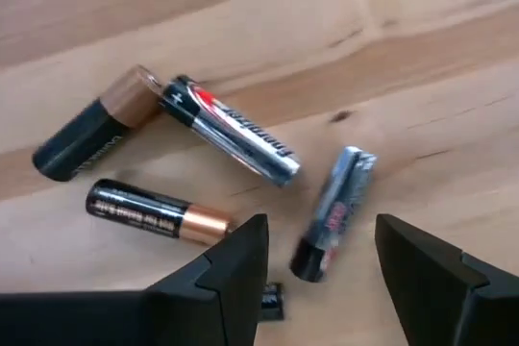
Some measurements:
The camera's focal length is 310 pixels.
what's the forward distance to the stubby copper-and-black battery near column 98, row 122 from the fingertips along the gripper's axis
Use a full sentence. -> The gripper's remaining advance to be level with the stubby copper-and-black battery near column 98, row 122 is 0.4in.
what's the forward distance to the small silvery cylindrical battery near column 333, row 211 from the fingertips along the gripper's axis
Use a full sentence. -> The gripper's remaining advance to be level with the small silvery cylindrical battery near column 333, row 211 is 0.3in.
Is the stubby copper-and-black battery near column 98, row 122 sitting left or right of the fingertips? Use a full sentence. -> The side of the gripper that the stubby copper-and-black battery near column 98, row 122 is on is the left.
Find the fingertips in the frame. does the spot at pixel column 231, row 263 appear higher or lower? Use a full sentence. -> The spot at pixel column 231, row 263 is lower in the frame.
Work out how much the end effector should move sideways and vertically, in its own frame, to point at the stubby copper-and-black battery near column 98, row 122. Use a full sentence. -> Aligning the claw with the stubby copper-and-black battery near column 98, row 122 in the tool frame takes 3.0in to the left and 1.4in up.
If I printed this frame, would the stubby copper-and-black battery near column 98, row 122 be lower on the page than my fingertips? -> No.
